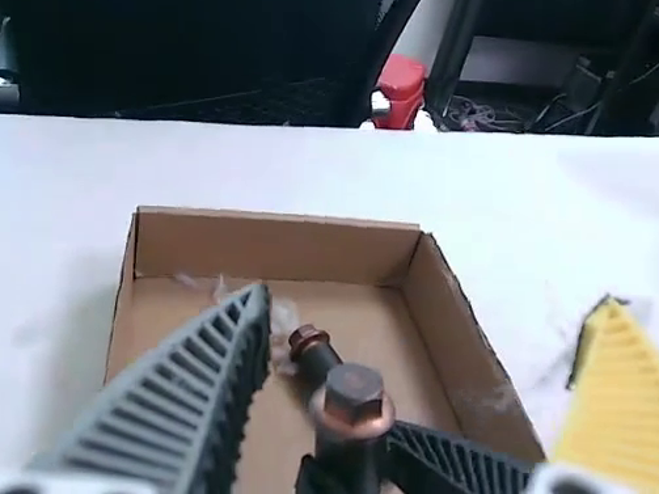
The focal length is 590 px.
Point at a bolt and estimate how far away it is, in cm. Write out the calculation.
Location: (354, 385)
Endpoints: (354, 364), (354, 423)
Size in the image = 423 − 364 = 59 px
Actual size ≈ 1.4 cm
Depth = focal length × actual size / size in the image = 590 × 1.4 / 59 = 14.0 cm
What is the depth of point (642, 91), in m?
1.668
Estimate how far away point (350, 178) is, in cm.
42.3
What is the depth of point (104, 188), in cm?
36.5
